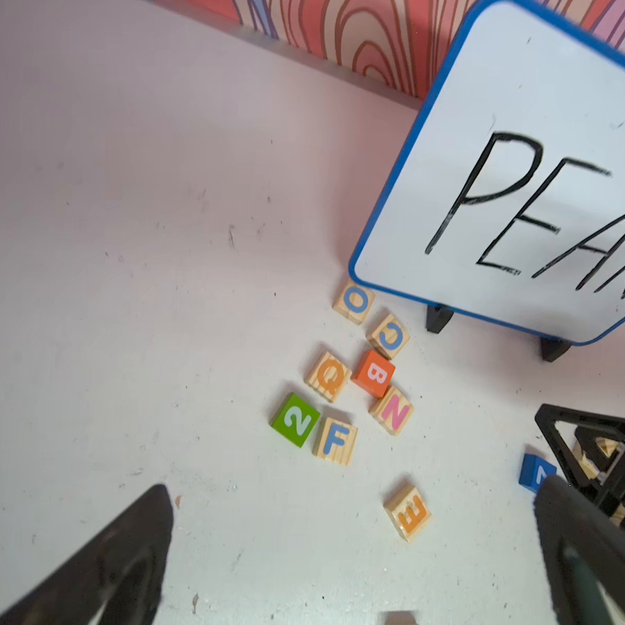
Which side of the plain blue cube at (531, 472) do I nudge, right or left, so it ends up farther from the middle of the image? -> left
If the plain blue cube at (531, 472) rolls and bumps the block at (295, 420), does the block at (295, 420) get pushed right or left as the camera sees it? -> left
